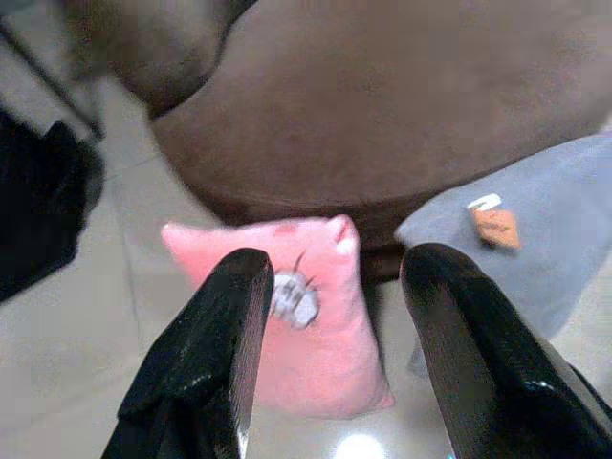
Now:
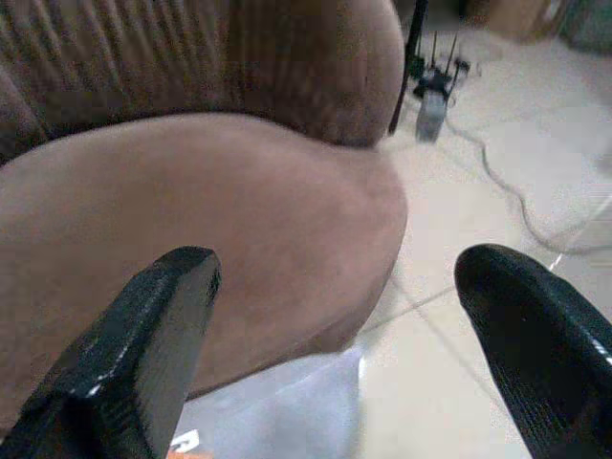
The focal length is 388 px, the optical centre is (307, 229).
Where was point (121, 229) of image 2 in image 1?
[376, 45]
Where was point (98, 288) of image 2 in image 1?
[374, 93]
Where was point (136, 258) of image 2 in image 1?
[399, 66]
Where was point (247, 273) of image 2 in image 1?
[507, 68]
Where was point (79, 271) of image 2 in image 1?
[354, 82]
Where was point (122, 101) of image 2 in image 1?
out of view
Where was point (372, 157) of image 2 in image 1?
out of view
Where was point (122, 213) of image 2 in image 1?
[371, 32]
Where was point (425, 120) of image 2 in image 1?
out of view
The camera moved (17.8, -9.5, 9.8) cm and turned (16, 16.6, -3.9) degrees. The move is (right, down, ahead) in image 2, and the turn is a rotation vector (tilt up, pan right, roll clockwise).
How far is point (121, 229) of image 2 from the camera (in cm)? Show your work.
Same point in image 1: (376, 45)
Lens distortion: small
Corrected for the turn = (376, 45) rotated by (-16, -16.6, 3.9) degrees = (269, 168)
Parallax in x = 269 − 121 = 148 px
Pixels from centre = 269 − 307 = -38 px
Depth = (focal length × move right − pixels from centre × move ahead) ÷ parallax = (388 × 17.8 − (-38) × 9.8) ÷ 148 = (6906.4 − (-372.4)) ÷ 148 = 7278.8 ÷ 148 = 49.2 cm
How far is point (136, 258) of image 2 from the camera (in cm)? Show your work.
Same point in image 1: (399, 66)
Lens distortion: small
Corrected for the turn = (399, 66) rotated by (-16, -16.6, 3.9) degrees = (288, 188)
Parallax in x = 288 − 136 = 152 px
Pixels from centre = 288 − 307 = -19 px
Depth = (focal length × move right − pixels from centre × move ahead) ÷ parallax = (388 × 17.8 − (-19) × 9.8) ÷ 152 = (6906.4 − (-186.2)) ÷ 152 = 7092.6 ÷ 152 = 46.7 cm
